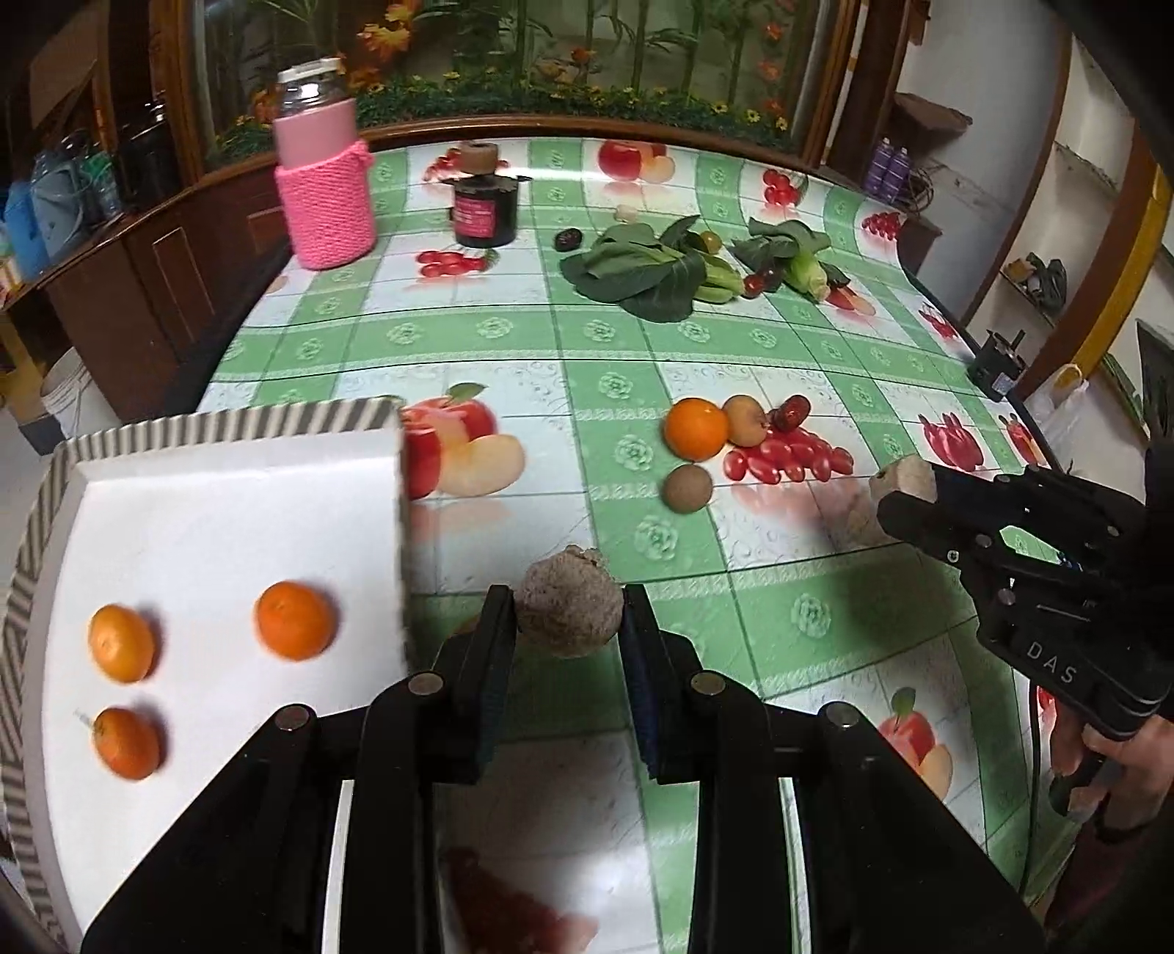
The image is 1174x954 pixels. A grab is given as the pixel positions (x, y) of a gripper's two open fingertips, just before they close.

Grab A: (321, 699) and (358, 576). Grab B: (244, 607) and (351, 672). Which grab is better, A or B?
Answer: B

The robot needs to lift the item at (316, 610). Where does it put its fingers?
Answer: [[263, 678], [337, 578]]

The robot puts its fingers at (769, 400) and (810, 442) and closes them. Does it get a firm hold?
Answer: Yes

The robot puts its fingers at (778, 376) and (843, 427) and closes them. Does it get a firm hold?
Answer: No

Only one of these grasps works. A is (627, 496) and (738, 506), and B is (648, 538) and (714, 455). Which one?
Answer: A

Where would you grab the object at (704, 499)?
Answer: [[625, 490], [738, 503]]

